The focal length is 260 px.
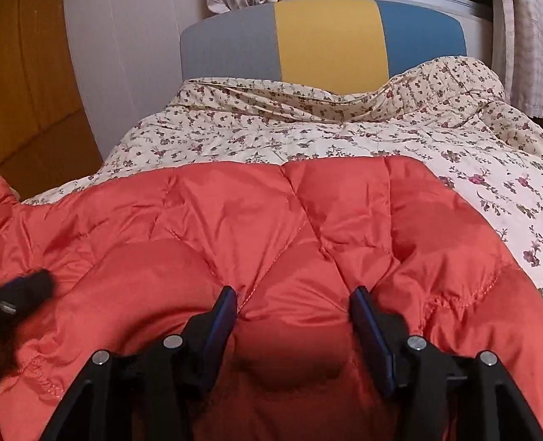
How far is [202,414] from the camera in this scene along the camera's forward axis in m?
0.069

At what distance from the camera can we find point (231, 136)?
1.830 ft

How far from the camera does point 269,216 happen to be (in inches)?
5.52

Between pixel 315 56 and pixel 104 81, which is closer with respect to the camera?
pixel 315 56

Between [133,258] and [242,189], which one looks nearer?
[133,258]

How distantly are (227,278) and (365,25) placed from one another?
96.7cm

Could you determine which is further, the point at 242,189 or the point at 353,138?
the point at 353,138

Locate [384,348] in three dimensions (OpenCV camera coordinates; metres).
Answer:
(0.035, 0.040, 0.068)

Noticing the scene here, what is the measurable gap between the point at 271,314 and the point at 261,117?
2.740ft

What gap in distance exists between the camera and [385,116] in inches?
29.51

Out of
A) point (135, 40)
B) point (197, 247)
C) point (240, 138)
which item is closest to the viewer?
point (197, 247)

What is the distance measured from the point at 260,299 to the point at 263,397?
4.3 centimetres

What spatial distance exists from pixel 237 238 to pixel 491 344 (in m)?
0.131

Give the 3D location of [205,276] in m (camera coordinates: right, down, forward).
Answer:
(-0.030, 0.025, 0.113)

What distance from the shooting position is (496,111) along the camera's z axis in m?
0.555

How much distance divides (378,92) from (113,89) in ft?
4.699

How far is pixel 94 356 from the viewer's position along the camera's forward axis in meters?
0.060

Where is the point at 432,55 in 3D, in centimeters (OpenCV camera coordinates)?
(57.8, -62.6, 66.8)

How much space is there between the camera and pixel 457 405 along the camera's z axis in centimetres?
4.8

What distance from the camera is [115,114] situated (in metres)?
1.288

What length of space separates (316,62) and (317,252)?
2.771 feet

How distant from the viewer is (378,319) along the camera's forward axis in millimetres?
82

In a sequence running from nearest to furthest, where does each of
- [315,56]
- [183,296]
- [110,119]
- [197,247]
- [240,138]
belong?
[183,296]
[197,247]
[240,138]
[315,56]
[110,119]
